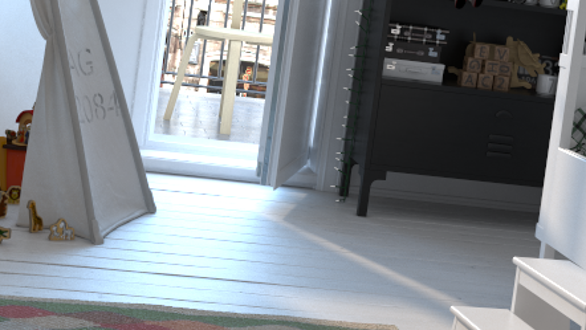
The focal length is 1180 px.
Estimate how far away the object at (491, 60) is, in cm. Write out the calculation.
Edge pixels: (447, 72), (548, 66)
Physical size ≈ 35.9 cm
Size in the image = √((548 - 447)² + (72 - 66)²) = 101 px
Depth = focal length · physical size / size in the image = 1180 · 35.9 / 101 = 419.4 cm
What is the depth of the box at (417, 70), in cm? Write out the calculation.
Edge pixels: (382, 66), (443, 74)
Physical size ≈ 21.3 cm
Size in the image = √((443 - 382)² + (74 - 66)²) = 62 px
Depth = focal length · physical size / size in the image = 1180 · 21.3 / 62 = 405.4 cm
